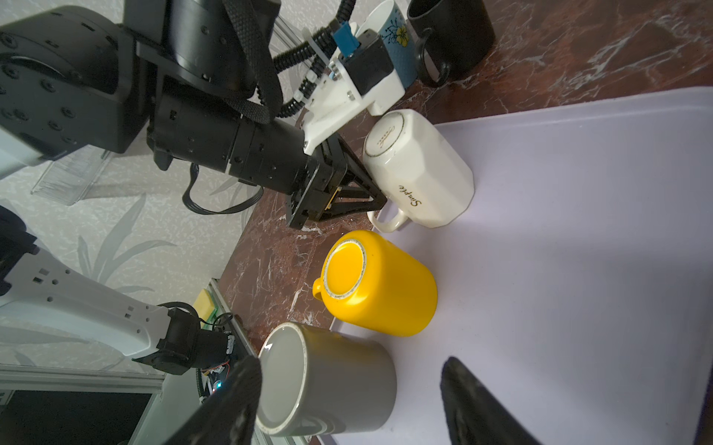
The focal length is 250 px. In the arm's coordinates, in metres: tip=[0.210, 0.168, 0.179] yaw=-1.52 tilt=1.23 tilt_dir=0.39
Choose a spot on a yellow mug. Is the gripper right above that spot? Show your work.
Yellow mug: pixel (374, 288)
Spot straight below the gripper: (493, 393)
Offset right in the picture: about -0.039 m
Offset up in the picture: about 0.064 m
Picture right, in the arm's axes = (cos(yaw), sin(yaw)) = (cos(-1.52), sin(-1.52)) = (0.051, -0.999)
Picture up, in the arm's axes = (-sin(yaw), cos(yaw)) = (0.999, 0.051)
Move = offset right * picture right + offset up * picture up = -0.039 * (0.051, -0.999) + 0.064 * (0.999, 0.051) = (0.062, 0.042) m
Target = tip + move = (0.210, 0.168) + (0.062, 0.042) = (0.272, 0.210) m
Distance to move = sqrt(0.062^2 + 0.042^2) = 0.075 m
Lined up (within 0.02 m)? 0.075 >= 0.02, so no
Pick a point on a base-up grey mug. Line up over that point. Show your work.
Base-up grey mug: pixel (328, 373)
Spot straight below the gripper: (493, 393)
Offset right in the picture: about -0.089 m
Offset up in the picture: about 0.013 m
Picture right, in the arm's axes = (cos(yaw), sin(yaw)) = (cos(-1.52), sin(-1.52)) = (0.051, -0.999)
Picture up, in the arm's axes = (-sin(yaw), cos(yaw)) = (0.999, 0.051)
Move = offset right * picture right + offset up * picture up = -0.089 * (0.051, -0.999) + 0.013 * (0.999, 0.051) = (0.008, 0.090) m
Target = tip + move = (0.210, 0.168) + (0.008, 0.090) = (0.218, 0.258) m
Distance to move = sqrt(0.008^2 + 0.090^2) = 0.090 m
Lined up before the move (within 0.02 m)? 0.090 >= 0.02, so no
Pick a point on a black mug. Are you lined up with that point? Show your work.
Black mug: pixel (451, 25)
Spot straight below the gripper: (493, 393)
Offset right in the picture: about 0.091 m (measured parallel to the ground, though from here the point appears left of the landing spot)
Offset up in the picture: about 0.353 m
Picture right, in the arm's axes = (cos(yaw), sin(yaw)) = (cos(-1.52), sin(-1.52)) = (0.051, -0.999)
Picture up, in the arm's axes = (-sin(yaw), cos(yaw)) = (0.999, 0.051)
Move = offset right * picture right + offset up * picture up = 0.091 * (0.051, -0.999) + 0.353 * (0.999, 0.051) = (0.357, -0.073) m
Target = tip + move = (0.210, 0.168) + (0.357, -0.073) = (0.567, 0.095) m
Distance to move = sqrt(0.357^2 + (-0.073)^2) = 0.364 m
Lined up (within 0.02 m)? 0.364 >= 0.02, so no
